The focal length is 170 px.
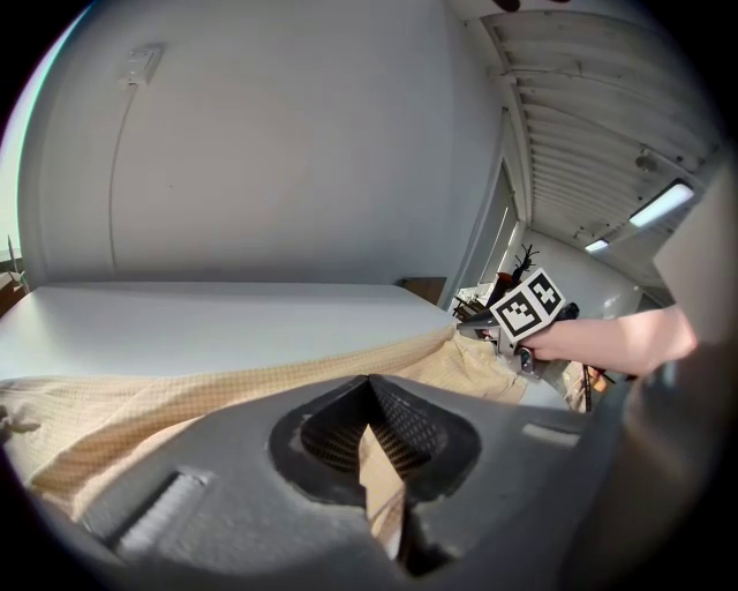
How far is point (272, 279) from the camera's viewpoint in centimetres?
48.2

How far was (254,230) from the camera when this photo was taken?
0.396 m

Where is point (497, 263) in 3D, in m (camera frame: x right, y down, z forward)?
(2.985, -0.647, 3.479)

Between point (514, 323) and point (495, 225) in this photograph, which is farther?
point (495, 225)

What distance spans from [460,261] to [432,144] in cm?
100.5

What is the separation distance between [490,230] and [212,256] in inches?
116.99

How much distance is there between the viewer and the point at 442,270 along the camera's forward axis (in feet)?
4.028

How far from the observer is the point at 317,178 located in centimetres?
43.8

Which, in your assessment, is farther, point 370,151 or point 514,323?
point 370,151

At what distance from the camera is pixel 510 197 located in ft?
7.945

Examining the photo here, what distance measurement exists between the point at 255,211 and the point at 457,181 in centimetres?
105.6

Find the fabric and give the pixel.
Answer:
(172, 393)

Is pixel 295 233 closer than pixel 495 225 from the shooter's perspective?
Yes

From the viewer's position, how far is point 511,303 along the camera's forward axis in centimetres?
20.5

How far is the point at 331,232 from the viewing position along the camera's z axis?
54.4cm

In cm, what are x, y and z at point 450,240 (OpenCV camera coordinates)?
(56.1, -35.1, 111.1)

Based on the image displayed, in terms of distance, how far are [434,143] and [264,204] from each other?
778mm

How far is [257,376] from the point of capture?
0.544 ft
